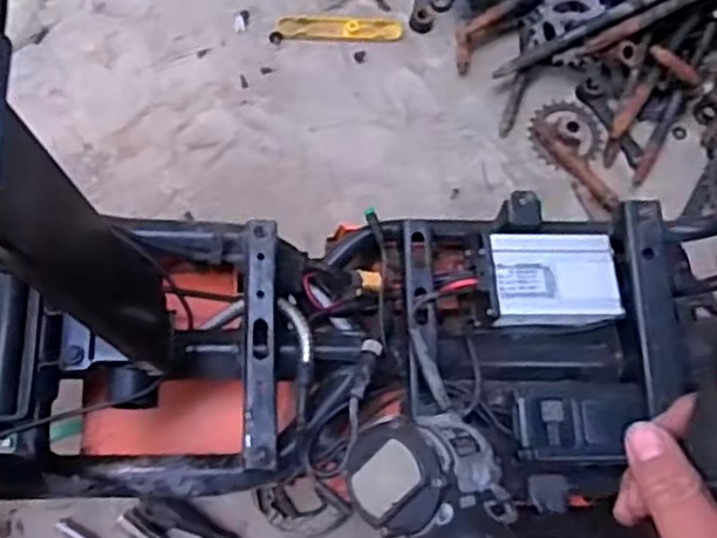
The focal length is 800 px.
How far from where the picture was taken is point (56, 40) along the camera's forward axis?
3.133 ft

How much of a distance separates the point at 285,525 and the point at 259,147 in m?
0.44

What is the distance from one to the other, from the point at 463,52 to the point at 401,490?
0.70 metres

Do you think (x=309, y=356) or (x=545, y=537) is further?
(x=545, y=537)

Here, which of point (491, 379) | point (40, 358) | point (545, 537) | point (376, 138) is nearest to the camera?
point (40, 358)

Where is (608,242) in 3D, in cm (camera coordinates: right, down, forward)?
(19.3, -2.0, 65.5)

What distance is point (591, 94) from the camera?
1001 millimetres

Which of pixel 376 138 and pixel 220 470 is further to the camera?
pixel 376 138

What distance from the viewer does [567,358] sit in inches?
25.23

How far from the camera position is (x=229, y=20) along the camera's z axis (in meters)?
0.98

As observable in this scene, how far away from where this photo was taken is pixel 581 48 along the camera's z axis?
3.177 ft

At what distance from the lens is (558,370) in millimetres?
636

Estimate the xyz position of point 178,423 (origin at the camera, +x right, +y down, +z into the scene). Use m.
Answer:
(-0.151, 0.129, 0.654)

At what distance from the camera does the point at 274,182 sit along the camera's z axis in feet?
3.06

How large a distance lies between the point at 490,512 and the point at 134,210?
24.27 inches

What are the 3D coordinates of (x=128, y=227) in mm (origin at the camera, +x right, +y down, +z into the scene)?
(-183, -33, 619)

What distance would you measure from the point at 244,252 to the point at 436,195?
0.41 meters

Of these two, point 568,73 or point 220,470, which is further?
point 568,73

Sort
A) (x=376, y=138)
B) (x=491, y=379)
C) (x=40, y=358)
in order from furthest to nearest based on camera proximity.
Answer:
(x=376, y=138), (x=491, y=379), (x=40, y=358)

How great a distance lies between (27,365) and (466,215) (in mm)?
569

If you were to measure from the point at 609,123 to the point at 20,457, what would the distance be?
0.77 m

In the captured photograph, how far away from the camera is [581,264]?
646 mm

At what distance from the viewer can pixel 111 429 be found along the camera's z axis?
640mm
